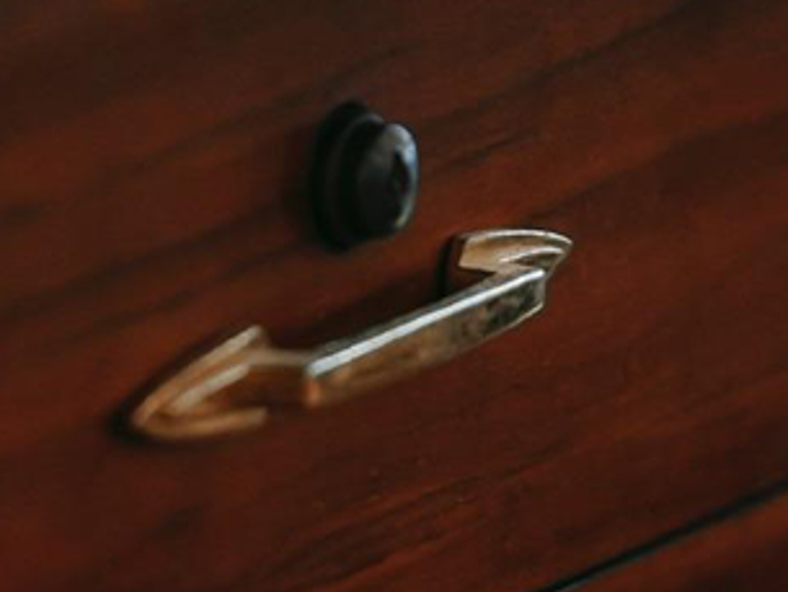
To grasp the black round knob at pixel (362, 177), what opening width is needed? Report lengths in centimetres. Tell me briefly. roughly 2.7 centimetres
If you stretched a string from the brass drawer handle at pixel (362, 355) straight to the black round knob at pixel (362, 177), how long would it be? Report lengths in centimetres. Tell me briefly. Just about 3.5 centimetres.
